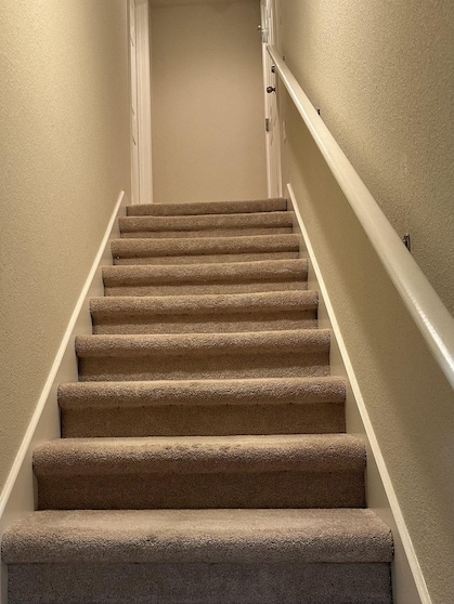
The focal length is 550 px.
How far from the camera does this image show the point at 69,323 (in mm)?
1935

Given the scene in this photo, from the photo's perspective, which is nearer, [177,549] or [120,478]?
[177,549]

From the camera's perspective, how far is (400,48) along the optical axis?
121cm

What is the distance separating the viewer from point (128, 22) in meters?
3.71

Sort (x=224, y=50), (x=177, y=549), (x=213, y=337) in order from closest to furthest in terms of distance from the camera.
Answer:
1. (x=177, y=549)
2. (x=213, y=337)
3. (x=224, y=50)

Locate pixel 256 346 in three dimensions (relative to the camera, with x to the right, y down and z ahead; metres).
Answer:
(0.10, 0.16, 1.92)

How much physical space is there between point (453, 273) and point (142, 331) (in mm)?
1445

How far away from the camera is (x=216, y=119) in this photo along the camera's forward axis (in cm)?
513

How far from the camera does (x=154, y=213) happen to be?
3.27 meters

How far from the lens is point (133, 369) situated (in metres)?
1.99

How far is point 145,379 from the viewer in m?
1.96

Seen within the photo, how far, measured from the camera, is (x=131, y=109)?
3.76 meters

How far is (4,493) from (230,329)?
42.3 inches

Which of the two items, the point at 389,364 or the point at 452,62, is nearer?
the point at 452,62

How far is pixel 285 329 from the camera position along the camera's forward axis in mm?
2127

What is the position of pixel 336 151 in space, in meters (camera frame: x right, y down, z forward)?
(0.28, -0.39, 1.44)

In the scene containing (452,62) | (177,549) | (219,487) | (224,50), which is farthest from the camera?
(224,50)

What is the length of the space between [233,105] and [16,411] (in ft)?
14.1

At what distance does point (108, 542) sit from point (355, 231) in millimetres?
1050

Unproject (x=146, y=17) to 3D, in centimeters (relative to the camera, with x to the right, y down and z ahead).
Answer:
(-71, -251, 495)

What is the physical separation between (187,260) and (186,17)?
3.48 m

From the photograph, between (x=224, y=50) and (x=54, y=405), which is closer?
(x=54, y=405)

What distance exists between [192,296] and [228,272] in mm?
242
